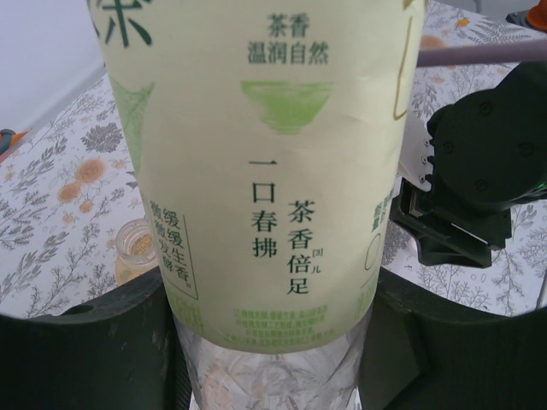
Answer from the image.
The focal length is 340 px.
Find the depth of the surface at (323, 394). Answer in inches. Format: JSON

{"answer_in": 3.7}

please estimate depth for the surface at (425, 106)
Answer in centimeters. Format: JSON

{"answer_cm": 51.0}

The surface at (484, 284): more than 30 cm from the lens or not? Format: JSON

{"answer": true}

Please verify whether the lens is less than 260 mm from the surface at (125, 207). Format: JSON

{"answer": false}

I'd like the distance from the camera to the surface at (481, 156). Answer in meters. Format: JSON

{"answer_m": 0.170}

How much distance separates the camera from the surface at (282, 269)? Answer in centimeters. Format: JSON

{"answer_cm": 6.7}

